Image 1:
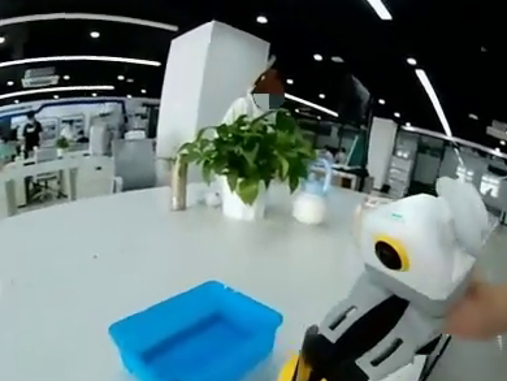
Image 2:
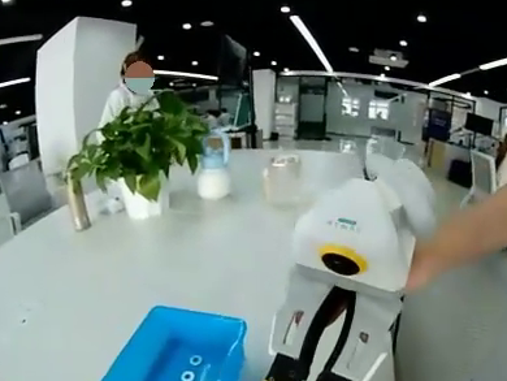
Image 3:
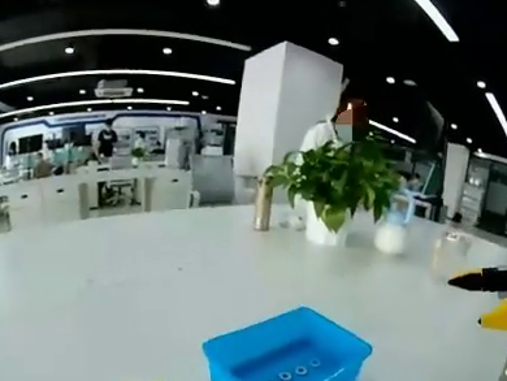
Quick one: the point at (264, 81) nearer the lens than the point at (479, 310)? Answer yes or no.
no
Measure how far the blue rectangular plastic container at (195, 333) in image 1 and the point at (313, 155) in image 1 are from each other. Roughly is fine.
~2 feet
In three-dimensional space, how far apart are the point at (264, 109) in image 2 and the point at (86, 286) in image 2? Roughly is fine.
They're about 19 feet apart.
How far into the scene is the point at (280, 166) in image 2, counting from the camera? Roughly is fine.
I'd estimate 2 feet.
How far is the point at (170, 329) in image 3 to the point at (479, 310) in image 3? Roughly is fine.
~2 feet
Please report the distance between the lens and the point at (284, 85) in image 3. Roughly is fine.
It's roughly 10 feet from the lens.
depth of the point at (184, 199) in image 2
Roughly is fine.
3 feet or so.
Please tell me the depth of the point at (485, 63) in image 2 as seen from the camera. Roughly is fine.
About 10 feet from the camera.
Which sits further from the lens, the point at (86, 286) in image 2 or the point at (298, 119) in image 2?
That's the point at (298, 119) in image 2.
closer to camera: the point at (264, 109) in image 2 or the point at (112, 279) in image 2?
The closer one is the point at (112, 279) in image 2.
